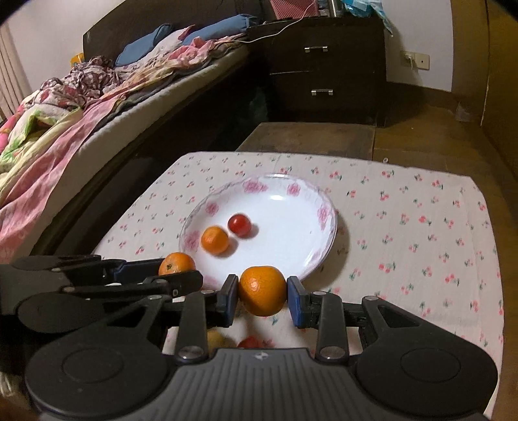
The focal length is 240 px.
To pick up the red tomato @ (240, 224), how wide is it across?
29 millimetres.
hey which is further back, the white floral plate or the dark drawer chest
The dark drawer chest.
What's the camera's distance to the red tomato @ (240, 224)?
290 millimetres.
